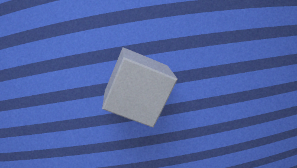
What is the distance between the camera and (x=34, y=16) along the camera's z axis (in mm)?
163

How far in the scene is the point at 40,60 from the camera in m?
0.17

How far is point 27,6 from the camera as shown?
0.524 ft

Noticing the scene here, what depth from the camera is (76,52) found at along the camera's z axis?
175 millimetres

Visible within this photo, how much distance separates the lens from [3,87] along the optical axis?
0.578ft

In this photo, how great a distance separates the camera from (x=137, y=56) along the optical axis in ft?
0.54

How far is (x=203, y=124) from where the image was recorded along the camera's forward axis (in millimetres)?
206

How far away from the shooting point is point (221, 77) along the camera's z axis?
19.5 cm

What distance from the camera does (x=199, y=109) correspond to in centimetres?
20.1
